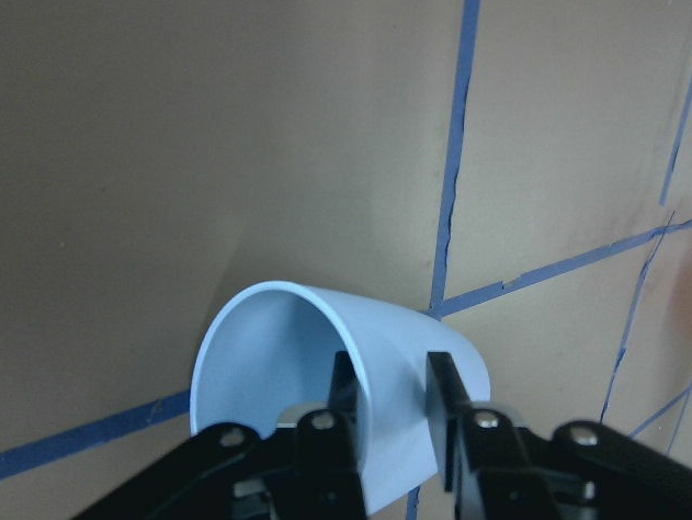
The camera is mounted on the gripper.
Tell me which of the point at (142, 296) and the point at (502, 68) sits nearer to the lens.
The point at (142, 296).
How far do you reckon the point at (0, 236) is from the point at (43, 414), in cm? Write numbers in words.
Six centimetres.
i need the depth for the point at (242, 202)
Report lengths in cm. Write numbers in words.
Eighteen centimetres.
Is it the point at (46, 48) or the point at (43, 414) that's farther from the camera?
The point at (43, 414).
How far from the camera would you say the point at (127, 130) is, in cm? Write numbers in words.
Fifteen centimetres.
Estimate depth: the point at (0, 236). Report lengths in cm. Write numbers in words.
Fourteen centimetres.
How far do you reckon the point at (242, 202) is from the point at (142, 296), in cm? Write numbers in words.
Five centimetres.
